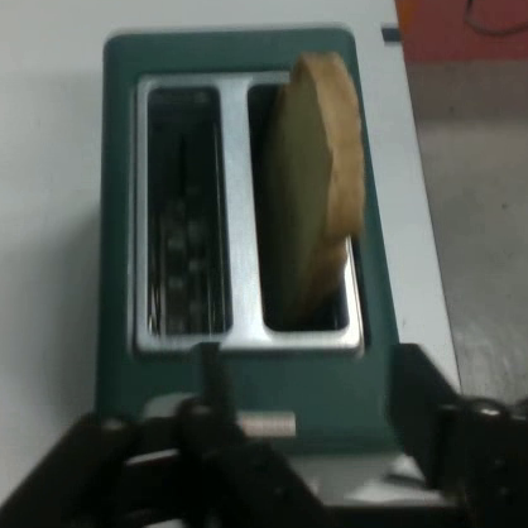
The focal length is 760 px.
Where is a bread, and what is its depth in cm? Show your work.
Pixel: (316, 181)
Endpoints: (304, 320), (324, 53)
Apparent size = √((324 − 304)² + (320 − 53)²) = 268 px
True size ≈ 11.7 cm
Depth = focal length × true size ÷ apparent size = 760 × 11.7 ÷ 268 = 33.2 cm
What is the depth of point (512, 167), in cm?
121.4
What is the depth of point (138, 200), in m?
0.34
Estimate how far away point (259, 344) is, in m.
0.31
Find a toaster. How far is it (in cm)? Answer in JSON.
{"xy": [115, 258], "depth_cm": 33.1}
